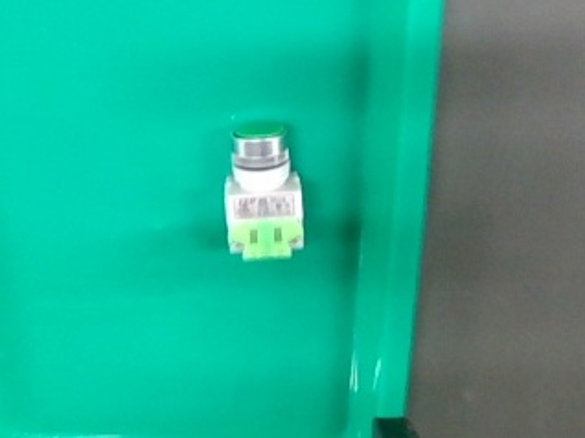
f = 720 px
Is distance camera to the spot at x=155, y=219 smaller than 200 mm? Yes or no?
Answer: No
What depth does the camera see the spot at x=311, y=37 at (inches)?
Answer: 13.4 in
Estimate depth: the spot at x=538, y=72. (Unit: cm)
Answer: 35.6 cm
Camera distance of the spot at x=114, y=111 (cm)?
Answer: 34.6 cm
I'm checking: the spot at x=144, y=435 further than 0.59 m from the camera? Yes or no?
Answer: No
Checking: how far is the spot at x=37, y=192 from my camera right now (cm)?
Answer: 35.9 cm
